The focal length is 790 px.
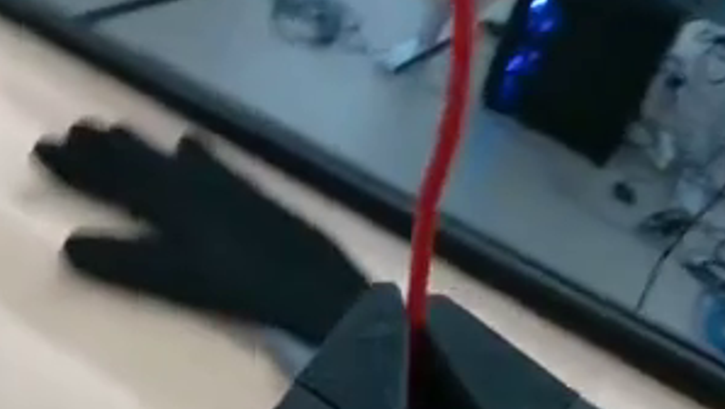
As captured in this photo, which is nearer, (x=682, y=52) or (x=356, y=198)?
(x=356, y=198)

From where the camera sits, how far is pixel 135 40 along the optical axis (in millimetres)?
2249

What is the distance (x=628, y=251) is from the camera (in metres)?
2.057

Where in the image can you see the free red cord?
(412, 286)

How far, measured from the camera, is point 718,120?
2.497 metres

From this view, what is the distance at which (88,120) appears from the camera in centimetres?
41.4

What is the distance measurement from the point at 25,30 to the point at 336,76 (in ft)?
6.406

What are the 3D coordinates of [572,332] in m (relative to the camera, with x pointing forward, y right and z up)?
(0.419, 0.110, -0.067)

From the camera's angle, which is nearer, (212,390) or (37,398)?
(37,398)

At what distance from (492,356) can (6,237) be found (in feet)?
1.052

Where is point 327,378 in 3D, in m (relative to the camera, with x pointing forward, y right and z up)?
(0.077, -0.003, -0.017)

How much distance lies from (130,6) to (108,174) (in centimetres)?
220.0

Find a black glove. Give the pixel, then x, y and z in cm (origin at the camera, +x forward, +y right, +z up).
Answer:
(193, 247), at (36.0, -7.8, -1.9)

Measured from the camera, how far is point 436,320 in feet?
0.309

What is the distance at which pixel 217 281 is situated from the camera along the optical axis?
13.77 inches

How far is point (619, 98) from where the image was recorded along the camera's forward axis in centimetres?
240.6

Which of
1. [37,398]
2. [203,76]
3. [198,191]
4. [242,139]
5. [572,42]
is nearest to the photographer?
[37,398]

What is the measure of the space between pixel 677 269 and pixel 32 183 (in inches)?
74.49

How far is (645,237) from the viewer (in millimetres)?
2140
